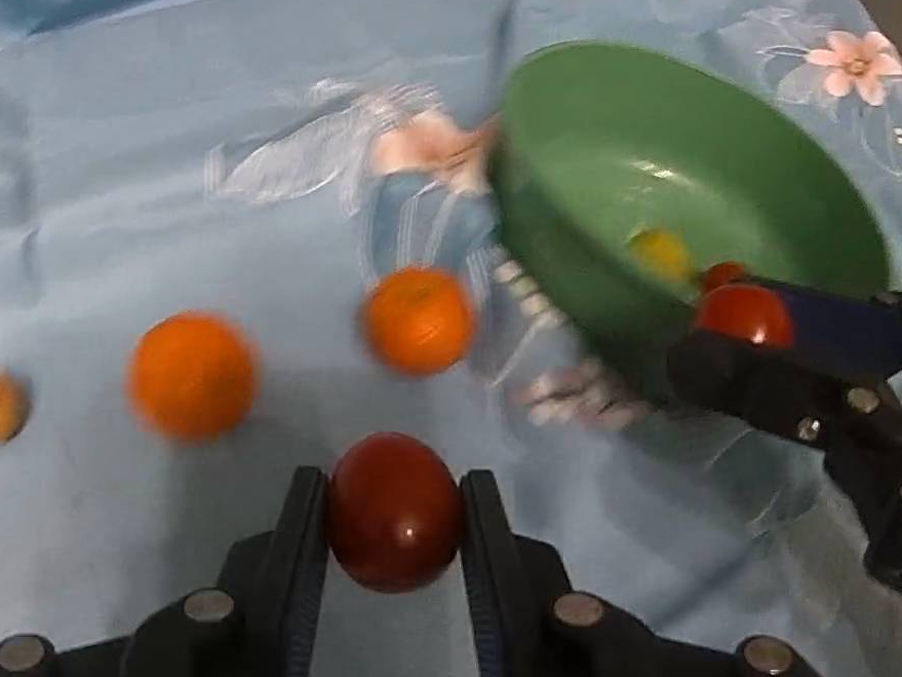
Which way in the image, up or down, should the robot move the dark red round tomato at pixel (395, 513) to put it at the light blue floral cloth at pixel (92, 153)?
up
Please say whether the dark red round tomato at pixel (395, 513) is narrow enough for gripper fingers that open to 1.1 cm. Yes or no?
no
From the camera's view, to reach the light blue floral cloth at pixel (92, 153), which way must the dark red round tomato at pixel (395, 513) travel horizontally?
left
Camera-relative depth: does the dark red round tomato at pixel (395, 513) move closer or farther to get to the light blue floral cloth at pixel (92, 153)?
farther
